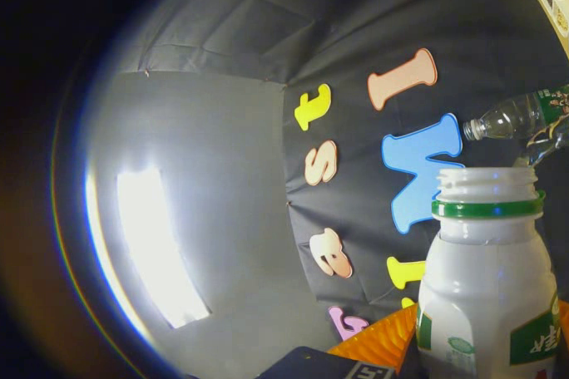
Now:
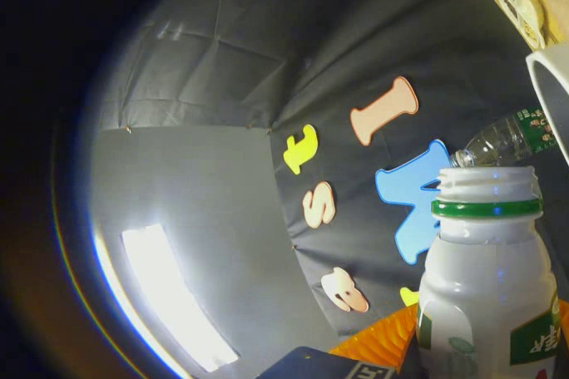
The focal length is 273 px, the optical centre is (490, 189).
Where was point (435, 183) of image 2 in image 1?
[441, 157]
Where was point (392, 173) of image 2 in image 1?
[399, 139]
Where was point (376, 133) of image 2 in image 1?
[390, 99]
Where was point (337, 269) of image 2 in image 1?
[327, 230]
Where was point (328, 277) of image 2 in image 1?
[317, 237]
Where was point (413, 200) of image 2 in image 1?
[415, 169]
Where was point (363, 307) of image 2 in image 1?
[347, 273]
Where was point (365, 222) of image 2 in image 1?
[364, 185]
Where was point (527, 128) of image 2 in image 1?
[546, 106]
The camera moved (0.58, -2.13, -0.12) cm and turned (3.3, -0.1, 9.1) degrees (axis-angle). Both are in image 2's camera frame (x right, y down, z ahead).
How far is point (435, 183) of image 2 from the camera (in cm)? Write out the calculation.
Match in image 1: (441, 157)
Lens distortion: too large to triangulate
Depth by eye: about 79.2 cm
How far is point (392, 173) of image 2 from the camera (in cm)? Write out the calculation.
Match in image 1: (399, 139)
Lens distortion: too large to triangulate
Depth by eye: about 84.1 cm
